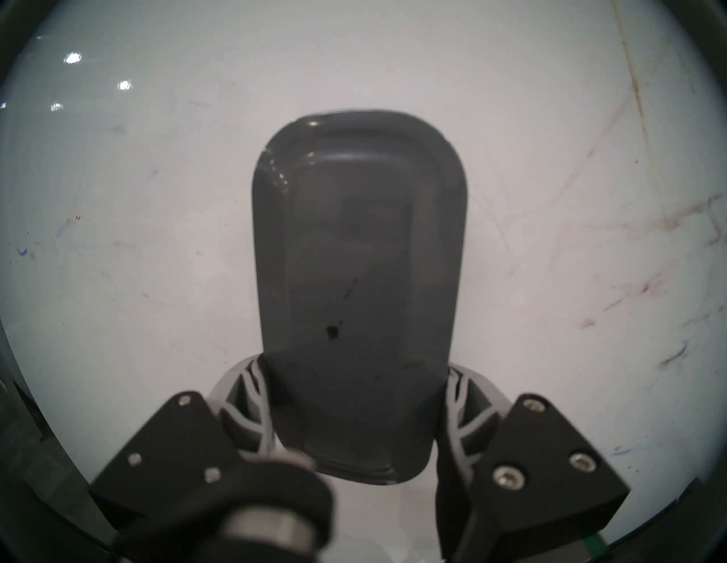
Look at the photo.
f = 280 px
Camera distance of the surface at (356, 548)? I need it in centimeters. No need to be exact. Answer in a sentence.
That's 18cm.
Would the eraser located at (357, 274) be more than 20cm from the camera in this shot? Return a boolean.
False
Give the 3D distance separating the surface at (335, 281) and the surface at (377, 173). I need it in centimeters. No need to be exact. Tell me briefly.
About 3cm.
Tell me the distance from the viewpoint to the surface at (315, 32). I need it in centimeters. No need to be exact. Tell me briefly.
7cm, roughly.
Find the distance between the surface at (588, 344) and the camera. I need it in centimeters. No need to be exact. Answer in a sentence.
The depth is 9cm.
